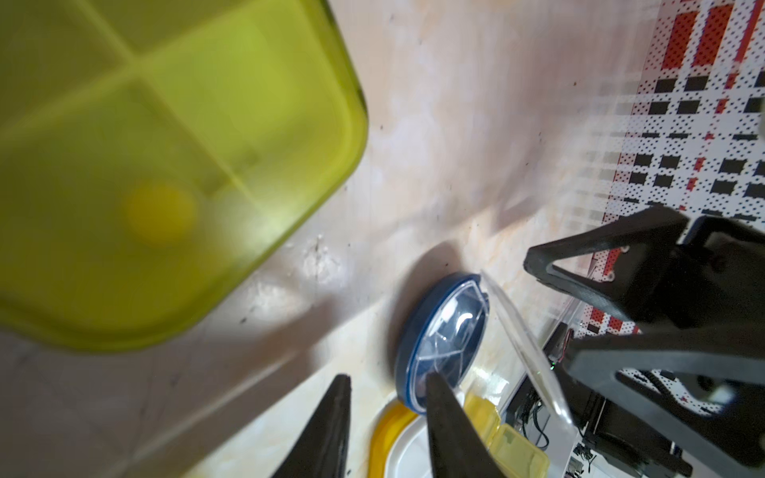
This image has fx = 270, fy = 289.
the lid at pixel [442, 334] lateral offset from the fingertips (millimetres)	29 to the right
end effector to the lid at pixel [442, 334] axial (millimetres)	39
